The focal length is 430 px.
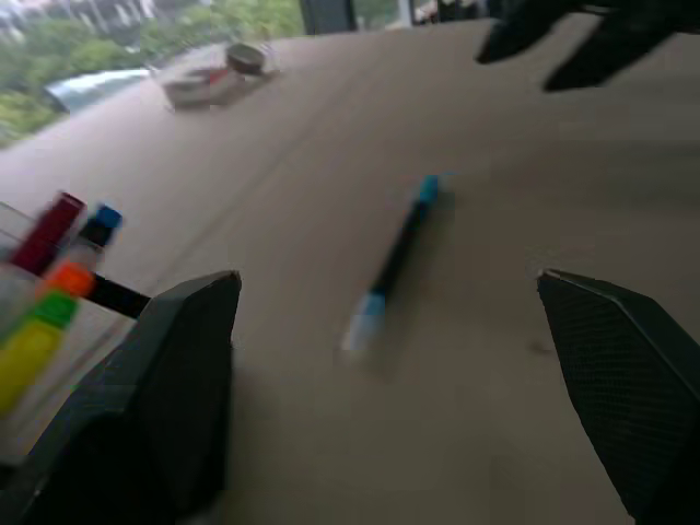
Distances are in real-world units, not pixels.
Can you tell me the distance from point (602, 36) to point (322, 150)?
191mm

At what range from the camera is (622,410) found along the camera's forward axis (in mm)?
70

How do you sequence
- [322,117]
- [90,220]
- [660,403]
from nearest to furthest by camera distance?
[660,403]
[90,220]
[322,117]

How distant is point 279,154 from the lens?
34.3cm

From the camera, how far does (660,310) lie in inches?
2.81

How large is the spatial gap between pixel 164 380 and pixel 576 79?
26.1 centimetres

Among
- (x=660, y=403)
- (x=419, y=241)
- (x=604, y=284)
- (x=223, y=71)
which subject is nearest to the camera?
(x=660, y=403)

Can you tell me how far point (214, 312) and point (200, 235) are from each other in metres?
0.20

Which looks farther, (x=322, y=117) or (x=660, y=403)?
(x=322, y=117)

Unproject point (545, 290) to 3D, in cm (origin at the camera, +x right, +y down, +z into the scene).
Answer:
(4.4, 0.6, 9.7)

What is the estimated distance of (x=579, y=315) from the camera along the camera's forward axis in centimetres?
8.4

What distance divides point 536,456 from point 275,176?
0.25 metres

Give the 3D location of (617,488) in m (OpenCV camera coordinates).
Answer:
(0.044, 0.037, 0.070)

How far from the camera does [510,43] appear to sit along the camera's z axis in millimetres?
269

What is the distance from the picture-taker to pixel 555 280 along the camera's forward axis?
0.09m

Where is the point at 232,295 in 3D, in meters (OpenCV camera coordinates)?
(-0.026, 0.007, 0.095)

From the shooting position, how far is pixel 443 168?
0.887ft

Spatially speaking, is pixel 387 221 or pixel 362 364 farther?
pixel 387 221

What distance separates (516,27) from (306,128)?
18.2 centimetres

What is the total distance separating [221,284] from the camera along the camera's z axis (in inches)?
3.48

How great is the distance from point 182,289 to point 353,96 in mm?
383

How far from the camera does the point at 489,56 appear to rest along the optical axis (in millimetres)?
287
